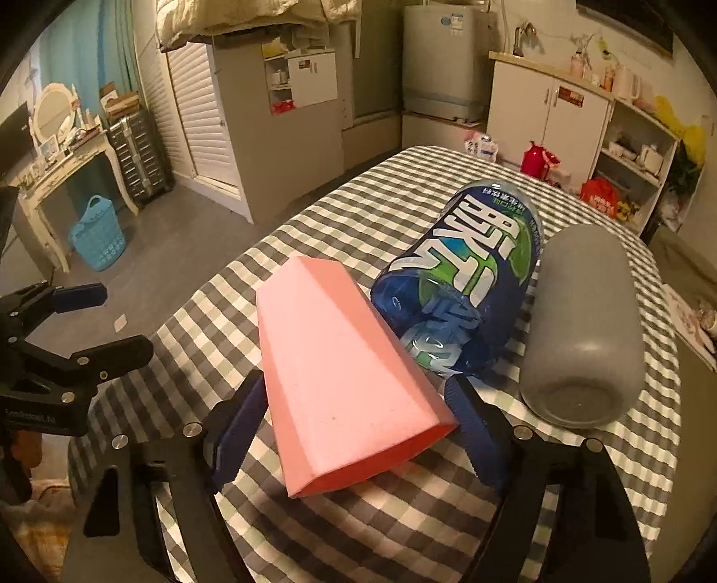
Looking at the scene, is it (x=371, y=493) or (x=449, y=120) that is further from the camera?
(x=449, y=120)

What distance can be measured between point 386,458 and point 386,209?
20.4 cm

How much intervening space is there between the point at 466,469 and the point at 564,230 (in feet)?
0.445

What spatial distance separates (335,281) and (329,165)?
140.5 cm

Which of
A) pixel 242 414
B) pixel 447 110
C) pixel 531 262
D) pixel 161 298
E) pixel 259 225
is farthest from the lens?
pixel 447 110

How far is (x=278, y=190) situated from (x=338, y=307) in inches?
48.46

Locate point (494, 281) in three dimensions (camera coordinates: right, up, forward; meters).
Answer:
(0.050, 0.007, 0.094)

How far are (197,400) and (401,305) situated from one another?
0.119 metres

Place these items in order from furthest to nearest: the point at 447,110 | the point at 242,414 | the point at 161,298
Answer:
the point at 447,110, the point at 161,298, the point at 242,414

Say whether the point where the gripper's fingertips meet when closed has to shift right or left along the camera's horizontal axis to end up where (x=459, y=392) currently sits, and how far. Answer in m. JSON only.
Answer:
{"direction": "right", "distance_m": 0.035}

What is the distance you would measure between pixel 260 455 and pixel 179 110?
5.786 feet

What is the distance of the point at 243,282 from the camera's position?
17.9cm

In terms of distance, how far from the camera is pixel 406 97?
1427 mm

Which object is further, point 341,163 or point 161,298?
point 341,163

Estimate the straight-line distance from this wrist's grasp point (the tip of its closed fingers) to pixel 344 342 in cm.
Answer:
4.9

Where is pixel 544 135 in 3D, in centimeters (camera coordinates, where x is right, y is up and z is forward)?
(105.7, 94.5, 109.7)

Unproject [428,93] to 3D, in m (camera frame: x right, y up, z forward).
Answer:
(0.428, 1.281, 1.315)

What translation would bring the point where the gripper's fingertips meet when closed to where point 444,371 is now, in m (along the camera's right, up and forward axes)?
(0.042, 0.001, 0.002)

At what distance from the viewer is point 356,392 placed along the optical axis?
0.074 meters

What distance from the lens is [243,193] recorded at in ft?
3.410

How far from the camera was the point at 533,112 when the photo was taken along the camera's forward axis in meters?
1.054

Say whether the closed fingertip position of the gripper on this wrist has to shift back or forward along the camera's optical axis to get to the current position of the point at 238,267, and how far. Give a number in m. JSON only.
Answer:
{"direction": "forward", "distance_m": 0.061}

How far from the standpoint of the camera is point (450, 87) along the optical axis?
3.938 ft

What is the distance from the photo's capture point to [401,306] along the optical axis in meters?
0.121

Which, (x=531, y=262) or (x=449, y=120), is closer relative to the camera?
(x=531, y=262)

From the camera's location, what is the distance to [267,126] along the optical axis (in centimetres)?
92.6

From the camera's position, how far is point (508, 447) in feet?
0.205
